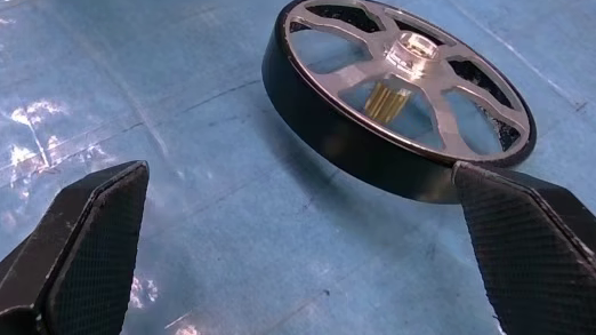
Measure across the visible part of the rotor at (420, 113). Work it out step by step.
Actual size ≈ 8.0 cm
Endpoints: (272, 39), (519, 163)
Apparent size = √((519 - 272)² + (163 - 39)²) = 276 px
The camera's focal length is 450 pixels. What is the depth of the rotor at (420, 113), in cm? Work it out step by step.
Distance from the camera = focal length · actual size / apparent size = 450 · 8.0 / 276 = 13.0 cm
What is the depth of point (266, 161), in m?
0.15
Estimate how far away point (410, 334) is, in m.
0.12
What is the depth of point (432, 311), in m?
0.12
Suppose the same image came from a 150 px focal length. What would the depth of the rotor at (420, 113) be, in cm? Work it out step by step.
Distance from the camera = focal length · actual size / apparent size = 150 · 8.0 / 276 = 4.3 cm
